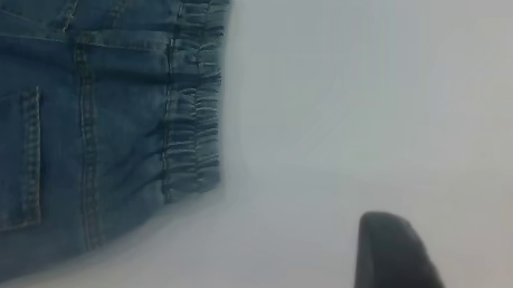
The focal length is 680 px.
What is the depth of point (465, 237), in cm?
45.3
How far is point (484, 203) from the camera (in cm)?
46.8
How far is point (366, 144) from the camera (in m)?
0.503
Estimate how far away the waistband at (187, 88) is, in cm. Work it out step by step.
True size: about 3.9 cm
Edge pixels: (169, 87), (218, 90)
Apparent size = sqrt((218 - 169)^2 + (90 - 87)^2) = 49 px
Distance from the camera = focal length * true size / apparent size = 680 * 3.9 / 49 = 54.1 cm
